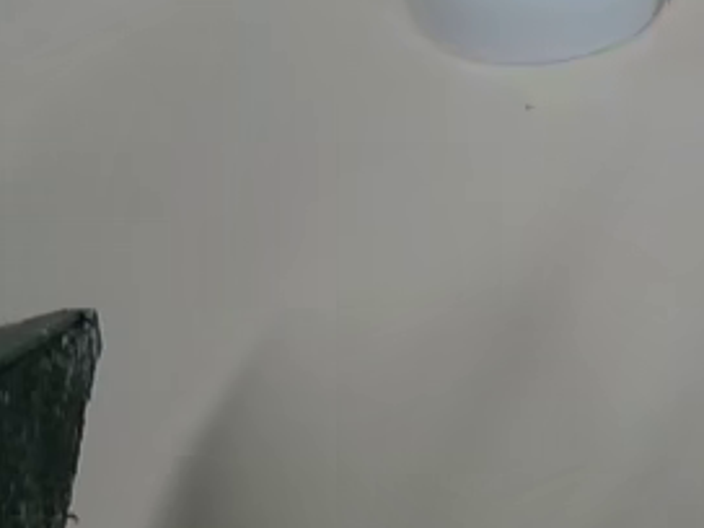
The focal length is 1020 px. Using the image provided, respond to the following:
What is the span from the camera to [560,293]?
14.6 centimetres

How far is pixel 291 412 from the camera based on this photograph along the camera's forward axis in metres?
0.14

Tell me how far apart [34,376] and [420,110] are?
0.10 m

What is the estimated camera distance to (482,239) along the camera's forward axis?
15.3 centimetres

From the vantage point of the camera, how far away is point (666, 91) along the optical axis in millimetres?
169

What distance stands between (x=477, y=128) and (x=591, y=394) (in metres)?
0.05

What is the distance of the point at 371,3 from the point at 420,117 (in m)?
0.03

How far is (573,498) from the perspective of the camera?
127mm

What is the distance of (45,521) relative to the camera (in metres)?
0.09

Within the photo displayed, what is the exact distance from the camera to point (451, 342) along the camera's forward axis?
5.56 inches

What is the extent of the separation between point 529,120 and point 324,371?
57 millimetres

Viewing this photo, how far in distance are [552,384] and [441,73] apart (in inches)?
2.46

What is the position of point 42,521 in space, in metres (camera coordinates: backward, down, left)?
(-0.085, 0.022, 0.026)

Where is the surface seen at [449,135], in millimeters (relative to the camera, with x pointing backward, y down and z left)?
(-166, -21, -16)

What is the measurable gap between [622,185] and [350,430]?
0.196 feet

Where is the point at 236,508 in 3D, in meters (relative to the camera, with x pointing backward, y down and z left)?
(-0.129, 0.031, 0.015)

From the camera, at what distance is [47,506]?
8.6 cm

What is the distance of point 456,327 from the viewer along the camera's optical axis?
0.468 ft
